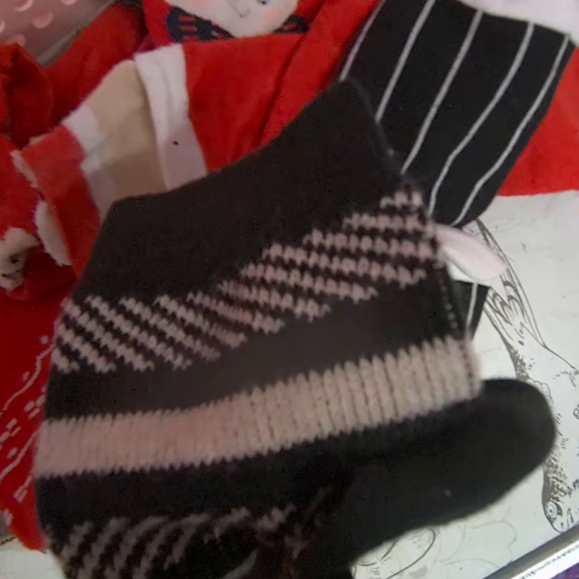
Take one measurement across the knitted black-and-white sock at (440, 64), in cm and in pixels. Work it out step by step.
True size ≈ 6.9 cm
Edge pixels: (368, 21), (538, 124)
Size in the image = √((538 − 368)² + (124 − 21)²) = 199 px
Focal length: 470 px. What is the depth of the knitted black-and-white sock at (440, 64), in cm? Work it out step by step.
Distance from the camera = focal length × true size ÷ size in the image = 470 × 6.9 ÷ 199 = 16.3 cm
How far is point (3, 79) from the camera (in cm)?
17.1
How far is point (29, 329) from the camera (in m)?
0.192
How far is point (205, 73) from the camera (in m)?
0.157
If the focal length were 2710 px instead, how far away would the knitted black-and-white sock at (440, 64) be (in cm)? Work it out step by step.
Distance from the camera = focal length × true size ÷ size in the image = 2710 × 6.9 ÷ 199 = 94.0 cm
